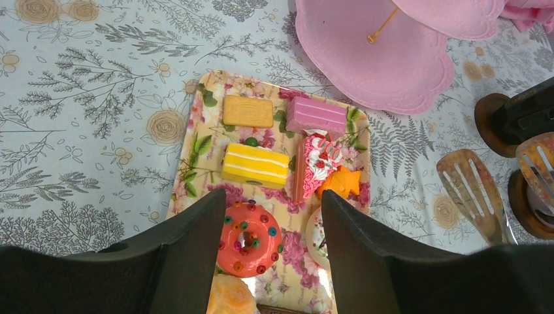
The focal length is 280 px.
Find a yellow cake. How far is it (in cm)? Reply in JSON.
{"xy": [255, 165], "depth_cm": 27.7}
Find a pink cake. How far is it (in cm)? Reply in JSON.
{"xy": [317, 116], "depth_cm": 31.7}
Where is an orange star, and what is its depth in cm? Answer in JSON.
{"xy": [343, 182], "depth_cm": 31.6}
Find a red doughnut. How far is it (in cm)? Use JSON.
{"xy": [249, 239], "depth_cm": 25.5}
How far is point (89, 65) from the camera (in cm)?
28.9
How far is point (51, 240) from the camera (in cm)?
23.9
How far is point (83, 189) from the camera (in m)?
0.256
